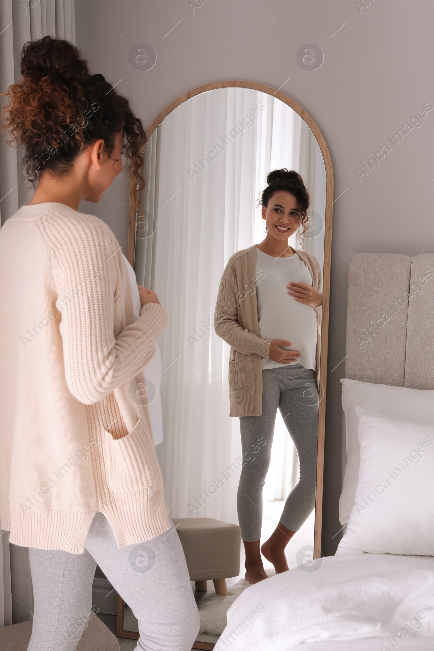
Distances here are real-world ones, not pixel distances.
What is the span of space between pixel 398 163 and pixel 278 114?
1.48 feet

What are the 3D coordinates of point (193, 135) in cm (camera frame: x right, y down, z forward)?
(-9, -70, 201)

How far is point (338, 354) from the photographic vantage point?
6.42 feet

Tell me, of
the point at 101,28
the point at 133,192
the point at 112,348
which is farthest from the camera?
the point at 101,28

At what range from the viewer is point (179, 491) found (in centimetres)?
200

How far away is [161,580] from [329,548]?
1038 mm

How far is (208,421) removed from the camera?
1.98 meters

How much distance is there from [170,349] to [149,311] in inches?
33.2

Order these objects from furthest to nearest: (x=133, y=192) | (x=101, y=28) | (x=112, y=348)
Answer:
(x=101, y=28), (x=133, y=192), (x=112, y=348)

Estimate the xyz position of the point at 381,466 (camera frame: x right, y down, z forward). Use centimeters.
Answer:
(45, 38, 151)

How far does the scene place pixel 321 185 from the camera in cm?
189

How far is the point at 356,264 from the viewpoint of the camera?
71.7 inches

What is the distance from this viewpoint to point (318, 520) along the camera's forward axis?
1.89m

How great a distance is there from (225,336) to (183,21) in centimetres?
119

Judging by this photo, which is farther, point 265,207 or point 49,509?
point 265,207

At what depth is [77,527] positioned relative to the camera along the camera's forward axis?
1.08 meters

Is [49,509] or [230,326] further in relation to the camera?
[230,326]

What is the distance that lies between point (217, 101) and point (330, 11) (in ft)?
1.61

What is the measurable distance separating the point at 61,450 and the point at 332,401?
1.13 metres

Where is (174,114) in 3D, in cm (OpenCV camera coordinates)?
(-16, -78, 203)

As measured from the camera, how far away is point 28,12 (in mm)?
1705

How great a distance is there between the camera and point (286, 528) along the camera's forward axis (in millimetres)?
1899

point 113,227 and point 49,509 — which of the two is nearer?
point 49,509
